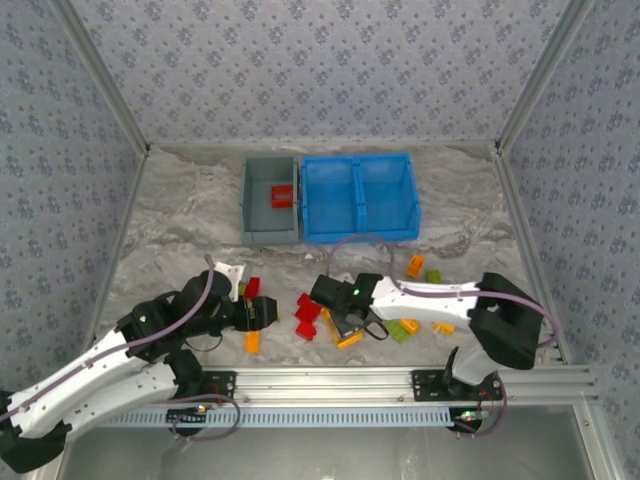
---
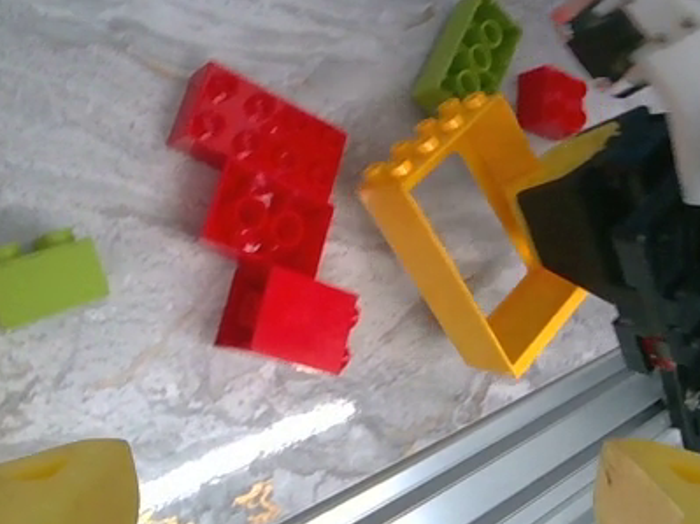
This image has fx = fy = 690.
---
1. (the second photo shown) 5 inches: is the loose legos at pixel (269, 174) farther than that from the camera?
yes
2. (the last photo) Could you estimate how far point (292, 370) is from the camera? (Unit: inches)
approximately 11.1 inches
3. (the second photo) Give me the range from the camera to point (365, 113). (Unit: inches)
approximately 12.1 inches
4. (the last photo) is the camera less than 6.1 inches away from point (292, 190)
no
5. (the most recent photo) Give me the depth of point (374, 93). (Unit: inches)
approximately 12.3 inches
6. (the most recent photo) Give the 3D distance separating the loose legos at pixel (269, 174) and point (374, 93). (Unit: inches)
approximately 3.2 inches
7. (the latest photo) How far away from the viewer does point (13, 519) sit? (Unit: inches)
approximately 2.7 inches
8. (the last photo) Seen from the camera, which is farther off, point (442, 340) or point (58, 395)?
point (442, 340)
